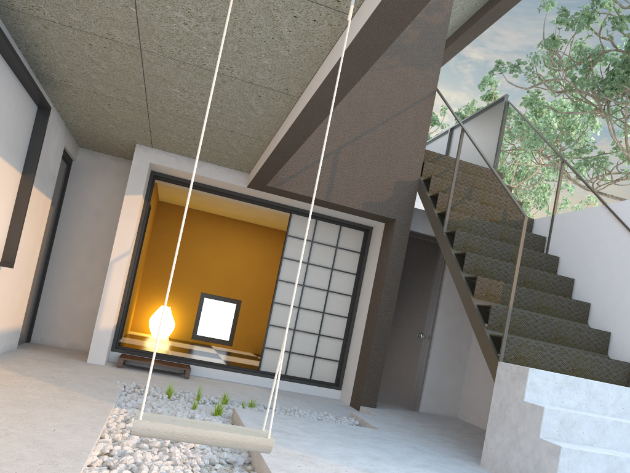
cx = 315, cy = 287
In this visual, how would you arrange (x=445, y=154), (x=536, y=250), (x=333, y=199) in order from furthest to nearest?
(x=445, y=154), (x=333, y=199), (x=536, y=250)

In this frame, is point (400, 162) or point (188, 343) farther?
point (188, 343)

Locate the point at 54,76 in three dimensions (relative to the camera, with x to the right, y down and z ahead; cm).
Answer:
(-190, -154, 395)

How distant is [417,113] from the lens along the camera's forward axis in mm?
5810

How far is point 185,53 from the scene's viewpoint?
316cm

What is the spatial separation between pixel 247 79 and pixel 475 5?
5057 millimetres

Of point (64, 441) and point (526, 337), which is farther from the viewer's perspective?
point (526, 337)

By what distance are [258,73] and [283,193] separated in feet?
7.68

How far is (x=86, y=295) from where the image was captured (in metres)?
5.98

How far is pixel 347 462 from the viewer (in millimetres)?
3087

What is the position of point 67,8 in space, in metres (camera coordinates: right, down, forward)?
(-1.32, -1.49, 2.90)

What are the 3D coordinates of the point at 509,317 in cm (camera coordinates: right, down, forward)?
(137, 21, 382)

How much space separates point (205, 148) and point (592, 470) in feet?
13.1

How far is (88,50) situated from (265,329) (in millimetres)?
5913

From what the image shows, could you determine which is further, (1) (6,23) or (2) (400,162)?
(2) (400,162)

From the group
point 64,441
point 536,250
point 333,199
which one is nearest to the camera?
point 64,441

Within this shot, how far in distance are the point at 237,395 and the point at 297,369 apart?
4.14 ft

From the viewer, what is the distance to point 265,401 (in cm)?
502

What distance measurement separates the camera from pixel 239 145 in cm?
473

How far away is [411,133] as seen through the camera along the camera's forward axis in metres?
5.79

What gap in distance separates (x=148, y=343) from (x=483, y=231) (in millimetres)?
4320

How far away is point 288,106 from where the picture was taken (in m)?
3.65

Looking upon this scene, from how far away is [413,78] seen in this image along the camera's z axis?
5.80 metres
